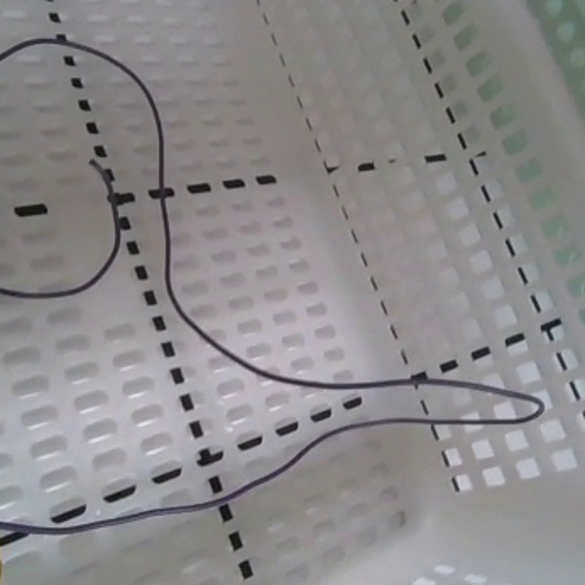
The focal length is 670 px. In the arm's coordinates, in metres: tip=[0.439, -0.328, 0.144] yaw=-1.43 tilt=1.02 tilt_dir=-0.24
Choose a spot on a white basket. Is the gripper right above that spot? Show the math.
White basket: at (357, 242)
Spot straight below the gripper: (78, 575)
Offset right in the picture ~ 0.097 m
Offset up in the picture ~ 0.134 m
Picture right, in the arm's axes = (cos(yaw), sin(yaw)) = (cos(-1.43), sin(-1.43)) = (0.140, -0.990)
Picture up, in the arm's axes = (-sin(yaw), cos(yaw)) = (0.990, 0.140)
Move = offset right * picture right + offset up * picture up = 0.097 * (0.140, -0.990) + 0.134 * (0.990, 0.140) = (0.146, -0.077) m
Goal = tip + move = (0.439, -0.328) + (0.146, -0.077) = (0.585, -0.405) m
Distance to move = sqrt(0.146**2 + (-0.077)**2) = 0.165 m
Lined up (within 0.02 m)? 0.165 >= 0.02, so no
